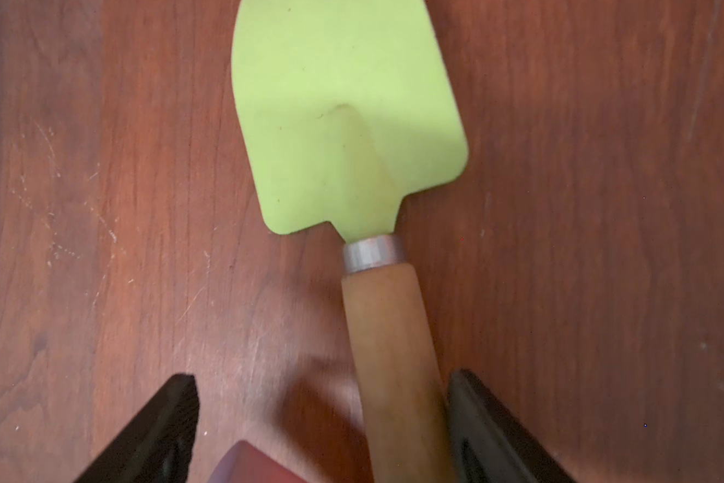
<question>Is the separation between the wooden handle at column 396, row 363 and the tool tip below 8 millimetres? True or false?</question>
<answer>False.</answer>
